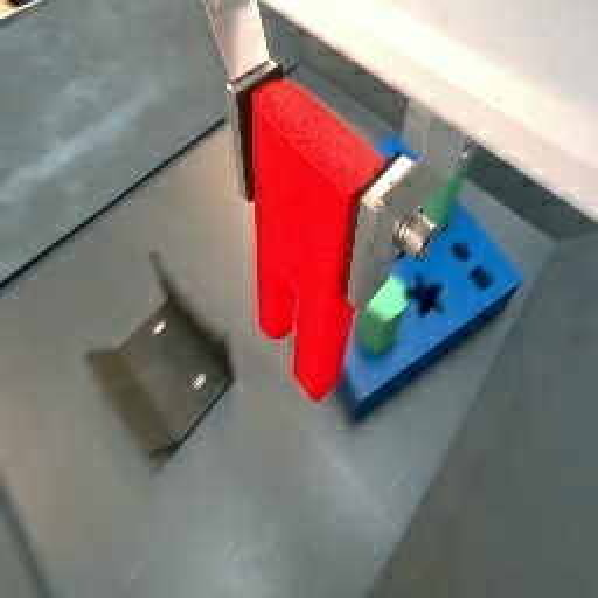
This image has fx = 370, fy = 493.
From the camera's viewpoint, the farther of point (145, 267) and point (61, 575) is point (145, 267).
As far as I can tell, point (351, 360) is 37 cm from the camera.
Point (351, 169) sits 11 cm from the camera.
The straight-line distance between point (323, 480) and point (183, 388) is 17 cm.
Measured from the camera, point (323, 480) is 37 cm away.
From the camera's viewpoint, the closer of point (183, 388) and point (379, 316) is point (379, 316).
